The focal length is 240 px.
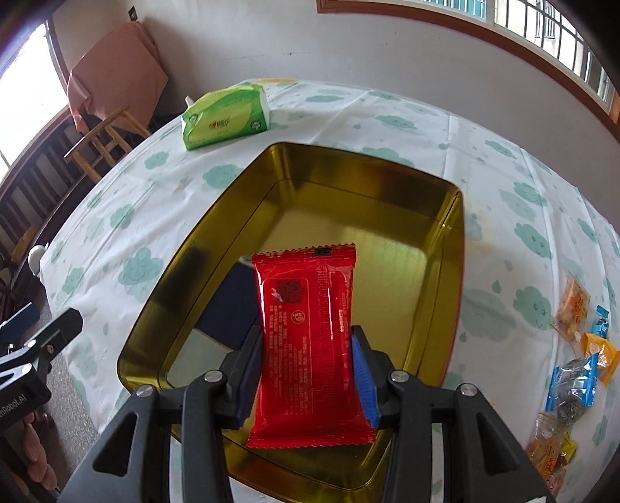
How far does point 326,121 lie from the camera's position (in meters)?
0.309

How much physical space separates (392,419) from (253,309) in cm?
11.5

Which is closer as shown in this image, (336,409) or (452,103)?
(336,409)

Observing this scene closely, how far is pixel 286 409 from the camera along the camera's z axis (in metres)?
0.095

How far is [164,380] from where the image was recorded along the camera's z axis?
145 mm

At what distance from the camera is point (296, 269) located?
0.129 m

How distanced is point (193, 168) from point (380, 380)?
329 mm

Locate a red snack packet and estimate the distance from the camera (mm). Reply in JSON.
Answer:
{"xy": [310, 341], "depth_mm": 110}

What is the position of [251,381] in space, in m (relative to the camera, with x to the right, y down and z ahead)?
(-0.021, 0.044, 0.084)

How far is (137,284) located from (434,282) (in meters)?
0.275

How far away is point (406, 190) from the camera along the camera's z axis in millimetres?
188

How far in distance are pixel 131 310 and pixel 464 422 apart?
25.6cm

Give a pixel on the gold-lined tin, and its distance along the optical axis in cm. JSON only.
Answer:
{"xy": [434, 201], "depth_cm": 18.1}

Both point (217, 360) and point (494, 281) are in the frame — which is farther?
point (494, 281)

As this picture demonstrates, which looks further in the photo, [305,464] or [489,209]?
[489,209]

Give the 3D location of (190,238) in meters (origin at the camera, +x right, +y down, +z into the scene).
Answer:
(-0.080, -0.020, 0.152)

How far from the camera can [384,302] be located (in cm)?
17.1

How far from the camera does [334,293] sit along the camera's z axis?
0.397ft

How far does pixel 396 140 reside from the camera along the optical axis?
27.6cm
